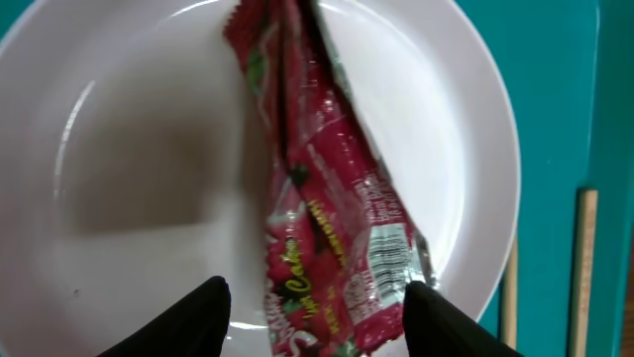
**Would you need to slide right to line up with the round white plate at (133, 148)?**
no

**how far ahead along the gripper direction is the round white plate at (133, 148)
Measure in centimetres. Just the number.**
3.0

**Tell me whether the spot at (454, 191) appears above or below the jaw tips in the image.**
above

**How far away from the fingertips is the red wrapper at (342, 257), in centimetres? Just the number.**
1.3

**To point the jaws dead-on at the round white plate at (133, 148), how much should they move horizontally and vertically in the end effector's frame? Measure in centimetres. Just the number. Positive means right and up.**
[-6.1, 3.4]

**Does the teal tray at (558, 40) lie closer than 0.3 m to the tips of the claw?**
yes

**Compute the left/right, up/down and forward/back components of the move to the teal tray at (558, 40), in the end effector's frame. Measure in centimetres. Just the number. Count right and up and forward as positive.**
[11.4, 6.5, 9.4]

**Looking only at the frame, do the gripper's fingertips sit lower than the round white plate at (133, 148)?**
yes

